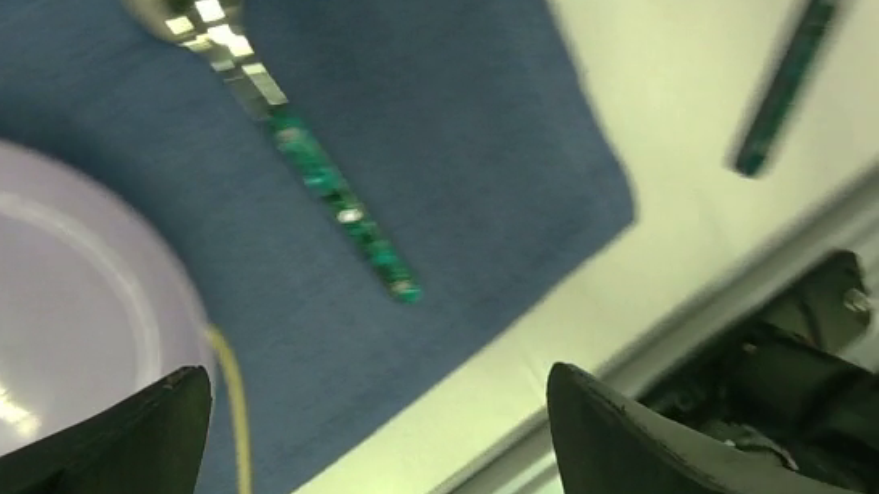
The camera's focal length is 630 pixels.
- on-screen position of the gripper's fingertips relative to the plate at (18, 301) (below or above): below
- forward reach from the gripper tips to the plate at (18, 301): 3.4 inches
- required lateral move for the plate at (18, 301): left
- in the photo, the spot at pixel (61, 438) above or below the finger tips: below
